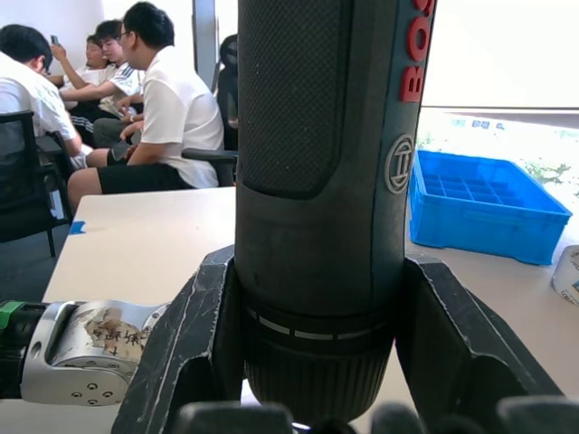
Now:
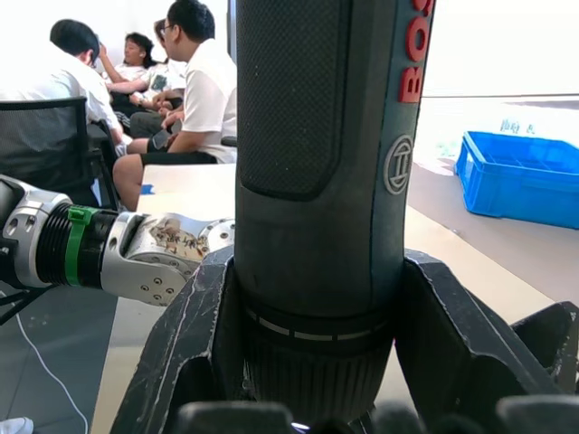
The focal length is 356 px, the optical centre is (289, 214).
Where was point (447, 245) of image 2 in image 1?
hidden
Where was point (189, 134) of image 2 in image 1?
[149, 145]
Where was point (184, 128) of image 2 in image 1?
[143, 140]
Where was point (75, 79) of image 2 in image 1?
[25, 88]
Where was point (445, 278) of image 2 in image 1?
on the gripper
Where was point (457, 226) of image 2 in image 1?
hidden
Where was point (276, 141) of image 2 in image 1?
on the gripper
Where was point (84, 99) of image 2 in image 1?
[31, 112]
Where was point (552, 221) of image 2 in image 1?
[493, 250]
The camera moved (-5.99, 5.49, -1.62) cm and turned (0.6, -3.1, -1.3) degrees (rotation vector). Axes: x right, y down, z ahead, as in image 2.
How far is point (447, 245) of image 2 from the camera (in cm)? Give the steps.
Same point in image 1: hidden, so can't triangulate
Estimated depth ~ 41.5 cm
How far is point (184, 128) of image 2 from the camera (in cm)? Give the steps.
Same point in image 1: (143, 140)
Lens distortion: small
Without the rotation = (143, 140) rotated by (-0.6, 3.1, 1.3) degrees = (167, 142)
Shift in x = 167 - 184 = -17 px
Pixels from centre = 167 - 289 = -122 px
Depth = (focal length * move right - pixels from centre * move ahead) / shift = (356 * (-5.99) - (-122) * (-1.62)) / (-17) = (-2132.44 - 197.64) / (-17) = -2330.08 / (-17) = 137.1 cm
